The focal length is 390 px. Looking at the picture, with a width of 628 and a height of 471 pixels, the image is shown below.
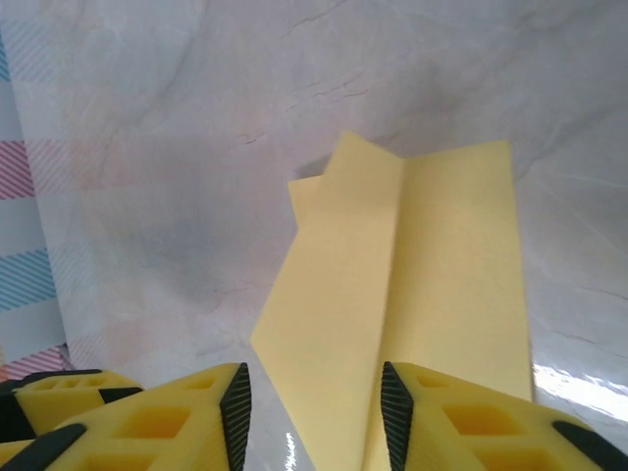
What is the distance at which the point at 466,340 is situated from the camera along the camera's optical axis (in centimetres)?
14.7

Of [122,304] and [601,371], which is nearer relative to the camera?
[601,371]

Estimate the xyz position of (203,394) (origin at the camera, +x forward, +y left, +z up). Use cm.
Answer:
(7.3, 2.0, -3.0)

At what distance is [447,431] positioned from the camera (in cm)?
6.0

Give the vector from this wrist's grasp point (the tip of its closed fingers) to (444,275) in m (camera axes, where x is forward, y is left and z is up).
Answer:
(0.055, -0.050, 0.020)

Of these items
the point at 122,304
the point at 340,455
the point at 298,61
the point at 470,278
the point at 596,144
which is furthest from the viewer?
the point at 122,304

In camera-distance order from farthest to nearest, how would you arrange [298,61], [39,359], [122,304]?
[39,359]
[122,304]
[298,61]

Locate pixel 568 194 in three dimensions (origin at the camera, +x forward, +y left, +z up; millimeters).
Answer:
(115, -78, 13)

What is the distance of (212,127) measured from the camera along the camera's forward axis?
0.754ft

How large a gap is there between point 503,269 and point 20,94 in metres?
0.622

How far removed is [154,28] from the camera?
25.2 centimetres

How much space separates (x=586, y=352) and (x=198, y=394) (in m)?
0.118

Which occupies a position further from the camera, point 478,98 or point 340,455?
point 340,455

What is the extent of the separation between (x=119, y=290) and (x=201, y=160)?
22.7cm

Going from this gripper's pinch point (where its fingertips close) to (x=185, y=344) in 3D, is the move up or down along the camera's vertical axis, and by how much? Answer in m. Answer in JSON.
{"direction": "down", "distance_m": 0.054}

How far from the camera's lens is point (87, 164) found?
38.8 cm

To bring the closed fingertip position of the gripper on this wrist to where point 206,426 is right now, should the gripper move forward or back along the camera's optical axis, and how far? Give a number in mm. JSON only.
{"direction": "back", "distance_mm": 30}

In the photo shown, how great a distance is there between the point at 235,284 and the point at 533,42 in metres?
0.197

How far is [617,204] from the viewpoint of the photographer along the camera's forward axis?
10.7cm

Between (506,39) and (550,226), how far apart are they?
5.9 cm

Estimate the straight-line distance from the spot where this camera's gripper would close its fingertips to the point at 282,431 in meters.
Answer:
0.178

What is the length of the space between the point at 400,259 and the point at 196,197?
0.154m

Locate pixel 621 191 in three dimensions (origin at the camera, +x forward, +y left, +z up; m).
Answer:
(0.106, -0.087, 0.013)

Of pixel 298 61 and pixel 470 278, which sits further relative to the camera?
pixel 298 61

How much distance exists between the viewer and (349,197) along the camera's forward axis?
17.0 cm

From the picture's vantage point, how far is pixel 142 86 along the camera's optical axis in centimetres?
27.8

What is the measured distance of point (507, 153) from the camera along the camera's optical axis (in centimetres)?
12.4
